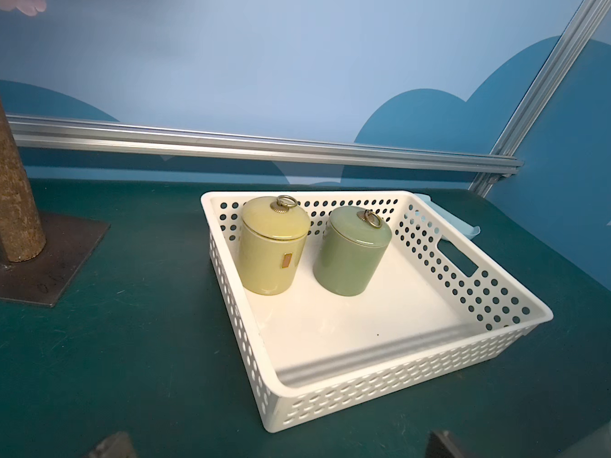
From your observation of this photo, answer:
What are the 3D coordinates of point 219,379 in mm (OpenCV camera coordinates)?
(-80, 130, 265)

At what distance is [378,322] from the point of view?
371 millimetres

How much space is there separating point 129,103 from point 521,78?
0.78m

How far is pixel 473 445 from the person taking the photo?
11.14 inches

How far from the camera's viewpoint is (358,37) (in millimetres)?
544

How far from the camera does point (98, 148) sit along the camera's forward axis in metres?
0.42

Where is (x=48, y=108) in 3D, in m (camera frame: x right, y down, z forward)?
(-0.363, -0.157, 0.421)

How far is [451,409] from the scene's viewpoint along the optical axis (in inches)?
12.11

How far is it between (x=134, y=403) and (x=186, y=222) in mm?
248

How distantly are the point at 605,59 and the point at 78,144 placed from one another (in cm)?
94.7

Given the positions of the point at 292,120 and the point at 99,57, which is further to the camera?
the point at 292,120

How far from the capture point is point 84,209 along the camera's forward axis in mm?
397

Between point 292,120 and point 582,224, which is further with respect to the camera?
point 582,224

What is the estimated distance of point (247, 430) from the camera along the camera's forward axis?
9.33 inches

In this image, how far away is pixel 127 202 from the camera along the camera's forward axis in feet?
1.42

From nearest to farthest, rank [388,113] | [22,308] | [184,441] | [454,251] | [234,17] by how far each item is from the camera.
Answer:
[184,441] → [22,308] → [234,17] → [454,251] → [388,113]

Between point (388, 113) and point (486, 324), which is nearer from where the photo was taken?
point (486, 324)

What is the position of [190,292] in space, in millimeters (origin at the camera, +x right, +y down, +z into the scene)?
(-132, 69, 332)

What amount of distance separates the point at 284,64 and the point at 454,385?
48.8 centimetres

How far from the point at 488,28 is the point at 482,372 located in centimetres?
58.2

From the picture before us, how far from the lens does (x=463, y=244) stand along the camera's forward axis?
1.377ft

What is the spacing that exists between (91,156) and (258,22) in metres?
0.31

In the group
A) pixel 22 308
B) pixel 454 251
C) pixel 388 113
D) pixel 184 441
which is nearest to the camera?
pixel 184 441
